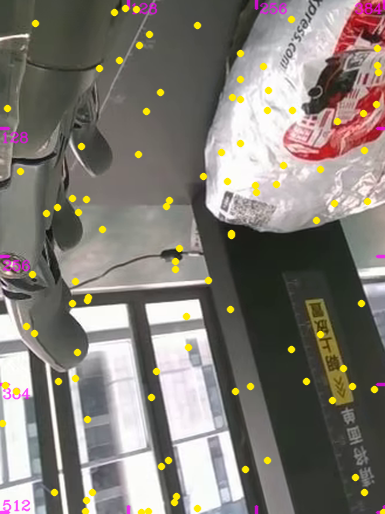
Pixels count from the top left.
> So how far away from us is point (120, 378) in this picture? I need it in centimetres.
Estimated at 314.8 centimeters.
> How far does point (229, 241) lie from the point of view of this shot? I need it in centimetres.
The camera is 44.0 centimeters from point (229, 241).
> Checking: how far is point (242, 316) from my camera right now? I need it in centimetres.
42.0 centimeters or so.
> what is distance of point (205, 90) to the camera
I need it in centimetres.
Its depth is about 32.3 centimeters.
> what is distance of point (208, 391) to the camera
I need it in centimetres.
Depth: 335.1 centimeters.
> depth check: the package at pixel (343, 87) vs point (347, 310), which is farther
Looks like point (347, 310).
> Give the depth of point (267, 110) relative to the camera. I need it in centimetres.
26.4 centimeters, roughly.
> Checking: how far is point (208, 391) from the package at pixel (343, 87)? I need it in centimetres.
Just about 325.4 centimeters.
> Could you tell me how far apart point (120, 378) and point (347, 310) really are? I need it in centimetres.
283.4 centimeters
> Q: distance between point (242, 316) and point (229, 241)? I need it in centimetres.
They're about 6.6 centimeters apart.
